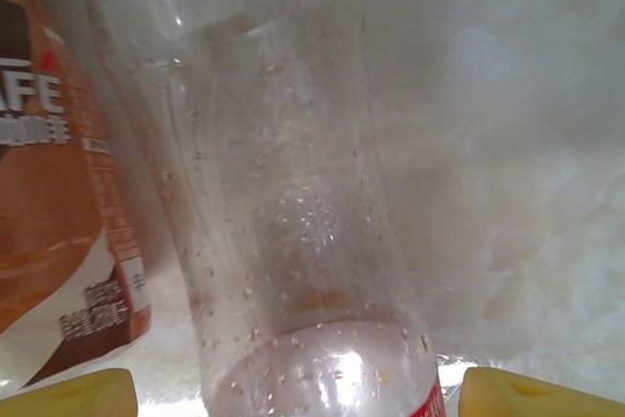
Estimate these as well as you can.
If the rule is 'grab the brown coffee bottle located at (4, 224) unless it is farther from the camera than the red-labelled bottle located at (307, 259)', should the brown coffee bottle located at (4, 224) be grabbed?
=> yes
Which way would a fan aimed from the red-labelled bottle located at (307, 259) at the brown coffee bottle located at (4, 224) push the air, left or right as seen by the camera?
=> left
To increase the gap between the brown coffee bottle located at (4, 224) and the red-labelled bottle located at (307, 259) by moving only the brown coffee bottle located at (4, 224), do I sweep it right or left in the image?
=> left
